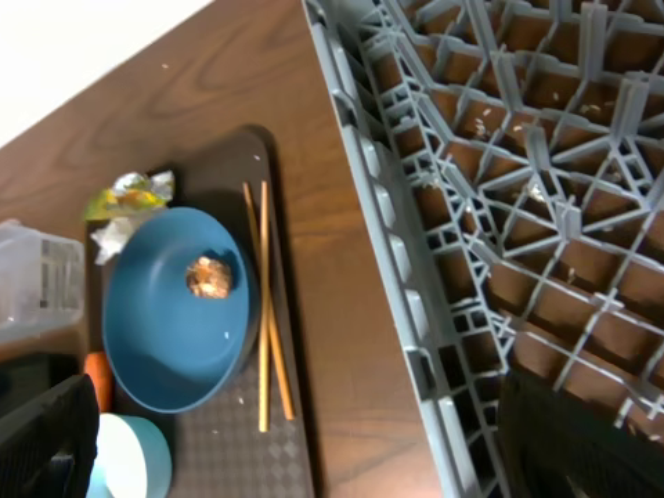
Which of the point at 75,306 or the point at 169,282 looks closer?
the point at 169,282

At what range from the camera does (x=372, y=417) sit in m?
0.380

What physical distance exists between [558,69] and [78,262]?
58.3 cm

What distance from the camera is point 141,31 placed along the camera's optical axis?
0.579m

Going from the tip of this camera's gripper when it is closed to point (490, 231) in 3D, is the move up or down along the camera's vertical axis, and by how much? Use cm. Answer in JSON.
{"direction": "up", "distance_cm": 4.7}

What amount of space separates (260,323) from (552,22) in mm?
347

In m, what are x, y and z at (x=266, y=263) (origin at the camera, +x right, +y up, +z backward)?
(-0.064, -0.014, -0.433)

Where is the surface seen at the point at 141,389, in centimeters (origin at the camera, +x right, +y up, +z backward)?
(-19.5, -14.4, -44.6)

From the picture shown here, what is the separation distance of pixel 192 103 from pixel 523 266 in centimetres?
42.1

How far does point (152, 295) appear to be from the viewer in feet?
1.637

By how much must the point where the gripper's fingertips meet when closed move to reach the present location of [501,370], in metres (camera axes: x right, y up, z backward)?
(0.126, -0.052, -0.232)

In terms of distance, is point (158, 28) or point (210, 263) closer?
point (210, 263)

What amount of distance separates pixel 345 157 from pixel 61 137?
0.507 m

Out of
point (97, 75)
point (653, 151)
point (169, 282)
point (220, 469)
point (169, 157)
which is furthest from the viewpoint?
point (97, 75)

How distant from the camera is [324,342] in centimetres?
41.1

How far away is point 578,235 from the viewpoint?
12.36 inches

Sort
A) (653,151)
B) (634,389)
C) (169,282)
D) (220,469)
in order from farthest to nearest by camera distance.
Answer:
1. (169,282)
2. (220,469)
3. (653,151)
4. (634,389)

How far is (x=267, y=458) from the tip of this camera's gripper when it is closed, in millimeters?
361

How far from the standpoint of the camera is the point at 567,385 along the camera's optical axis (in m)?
0.315

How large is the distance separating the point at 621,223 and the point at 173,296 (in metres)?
0.421

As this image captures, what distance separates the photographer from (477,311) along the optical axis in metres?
0.340

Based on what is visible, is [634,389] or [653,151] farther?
[653,151]

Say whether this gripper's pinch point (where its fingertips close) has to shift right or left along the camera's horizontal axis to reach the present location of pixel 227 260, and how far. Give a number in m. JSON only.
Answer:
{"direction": "left", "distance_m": 0.102}

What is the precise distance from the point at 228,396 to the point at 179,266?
0.155 m

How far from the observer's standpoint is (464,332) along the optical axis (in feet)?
1.125

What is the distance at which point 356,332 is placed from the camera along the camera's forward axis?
1.307 feet

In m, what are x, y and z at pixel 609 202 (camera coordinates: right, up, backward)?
(0.187, 0.031, -0.315)
